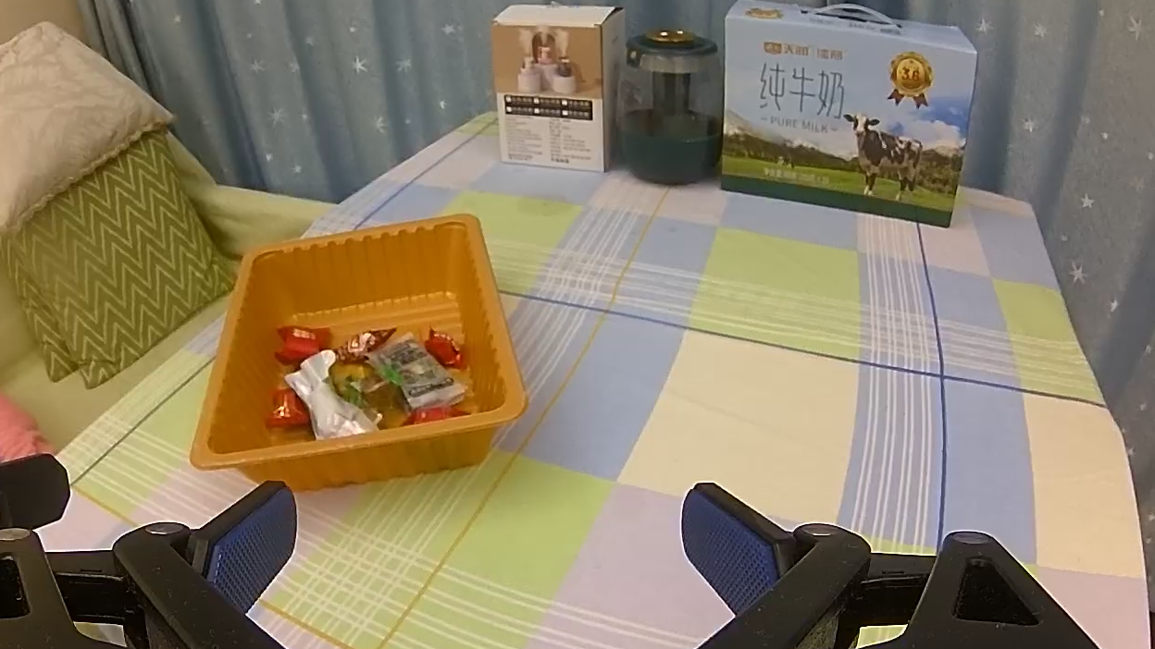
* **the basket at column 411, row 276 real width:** 8 inches
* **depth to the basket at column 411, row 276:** 25 inches
